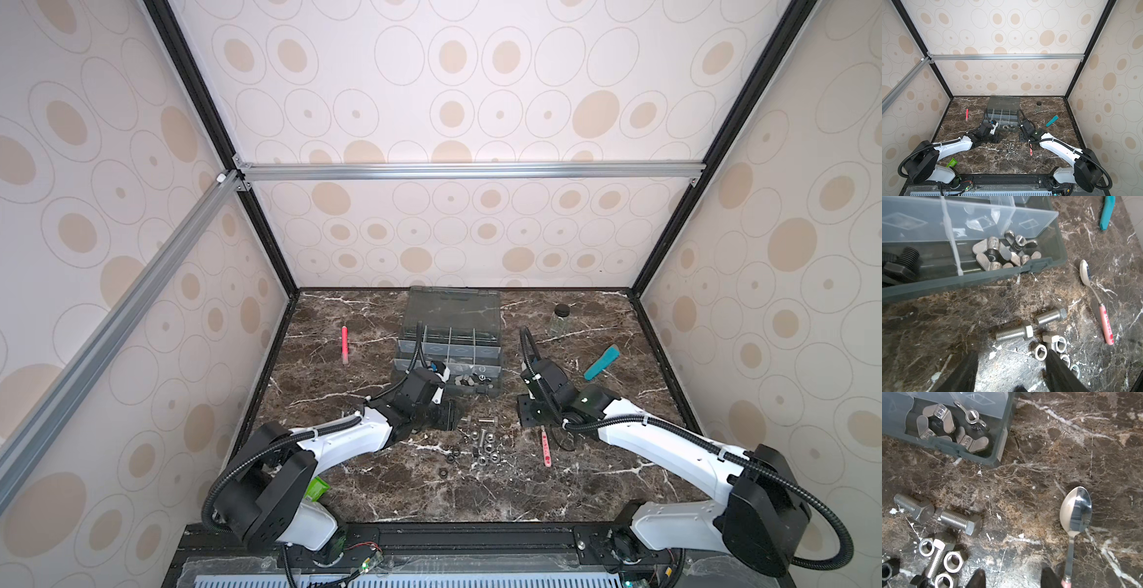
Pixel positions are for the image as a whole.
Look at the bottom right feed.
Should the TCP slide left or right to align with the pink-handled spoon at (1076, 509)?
right

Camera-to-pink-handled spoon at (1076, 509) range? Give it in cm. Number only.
17.0

